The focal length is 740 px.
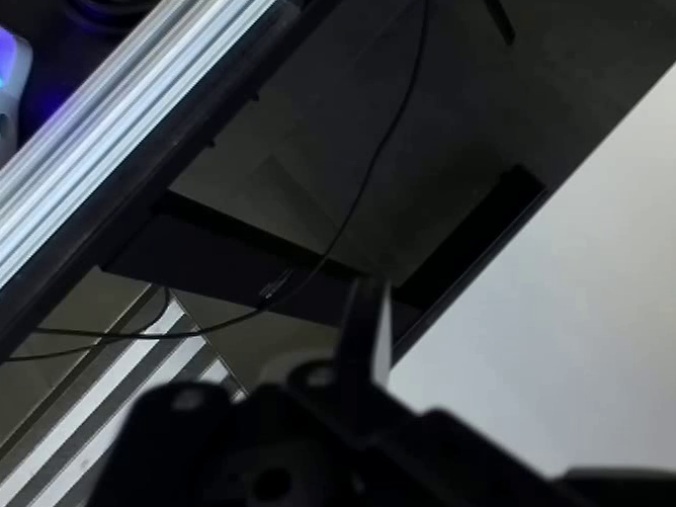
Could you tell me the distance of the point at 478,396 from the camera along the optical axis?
0.35 m

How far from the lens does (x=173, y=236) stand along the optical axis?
63.9 cm

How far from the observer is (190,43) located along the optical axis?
46.7cm

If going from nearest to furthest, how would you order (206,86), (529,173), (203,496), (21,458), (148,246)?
(203,496), (206,86), (148,246), (529,173), (21,458)

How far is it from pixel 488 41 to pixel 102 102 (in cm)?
102.4

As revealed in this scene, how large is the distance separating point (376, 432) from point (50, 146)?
0.43 m

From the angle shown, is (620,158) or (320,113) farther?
(320,113)

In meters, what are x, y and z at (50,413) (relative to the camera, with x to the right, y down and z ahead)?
(-0.519, 0.293, 1.477)

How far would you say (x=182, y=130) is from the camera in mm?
501

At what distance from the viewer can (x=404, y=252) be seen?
134.8 cm

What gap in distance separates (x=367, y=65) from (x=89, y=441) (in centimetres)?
86.3

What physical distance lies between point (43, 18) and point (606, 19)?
1022 mm

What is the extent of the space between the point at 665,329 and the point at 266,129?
1264 millimetres

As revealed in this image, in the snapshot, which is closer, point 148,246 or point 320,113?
point 148,246

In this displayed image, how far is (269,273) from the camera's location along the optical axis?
0.76m

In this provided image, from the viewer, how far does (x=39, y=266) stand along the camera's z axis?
515 mm

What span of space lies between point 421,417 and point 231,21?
0.41 meters

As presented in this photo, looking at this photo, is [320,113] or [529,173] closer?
[529,173]

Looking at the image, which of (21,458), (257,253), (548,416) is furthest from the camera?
(21,458)

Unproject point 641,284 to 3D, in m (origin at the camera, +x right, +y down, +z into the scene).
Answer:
(0.141, 0.015, 0.332)

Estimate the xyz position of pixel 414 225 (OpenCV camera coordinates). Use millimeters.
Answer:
(140, -52, 1351)

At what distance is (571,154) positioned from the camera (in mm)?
1258

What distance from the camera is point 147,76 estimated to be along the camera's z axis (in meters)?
0.47
